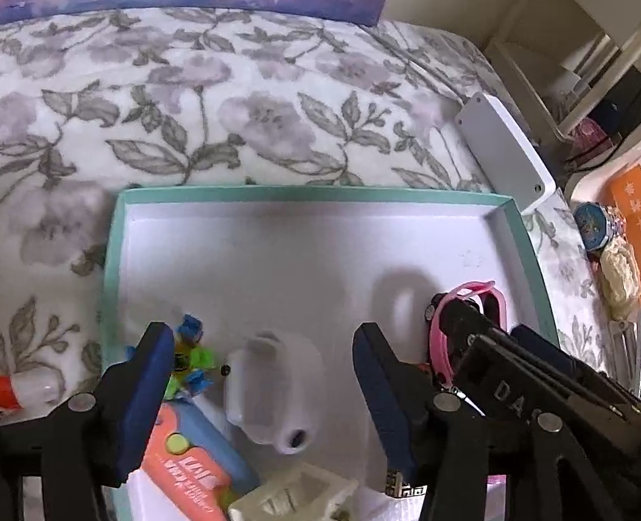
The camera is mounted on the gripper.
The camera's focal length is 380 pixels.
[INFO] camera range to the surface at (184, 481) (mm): 142
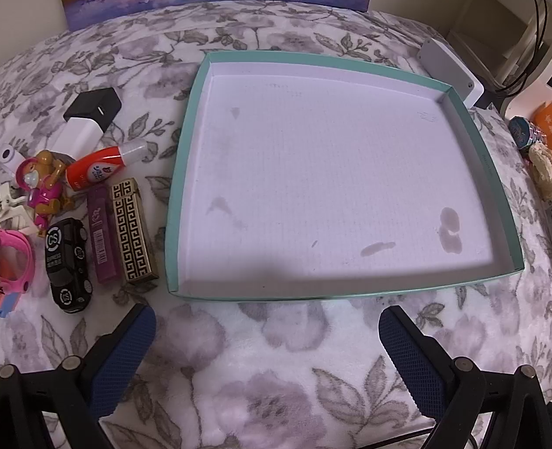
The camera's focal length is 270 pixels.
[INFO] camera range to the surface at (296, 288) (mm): 174
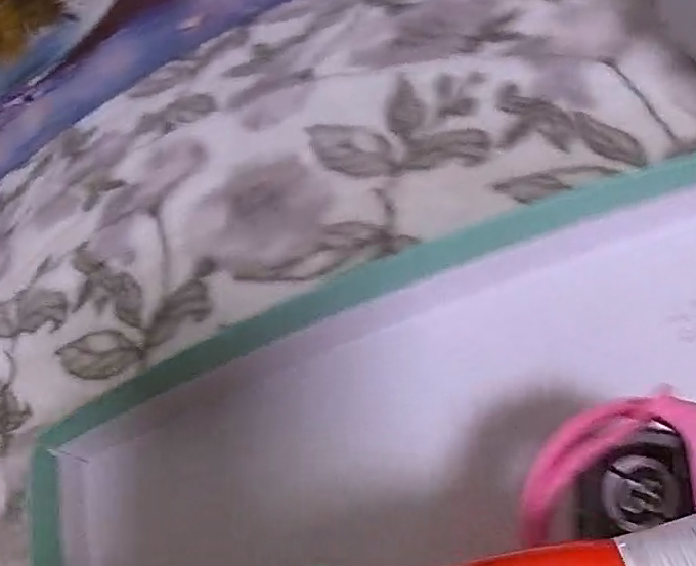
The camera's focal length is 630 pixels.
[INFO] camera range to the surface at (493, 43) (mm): 273
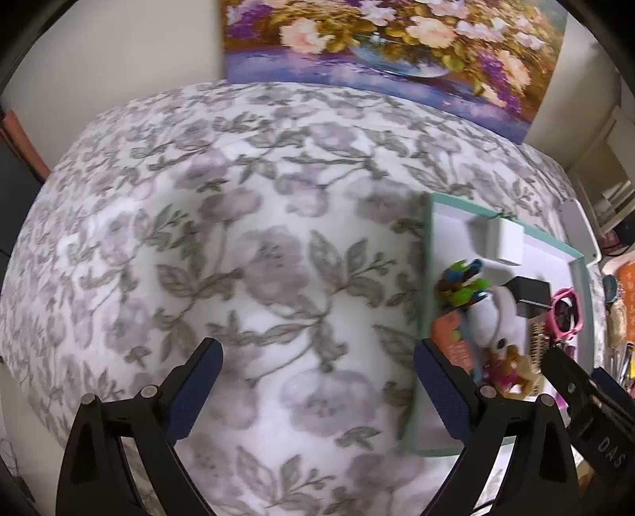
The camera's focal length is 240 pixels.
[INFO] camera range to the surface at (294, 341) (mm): 187
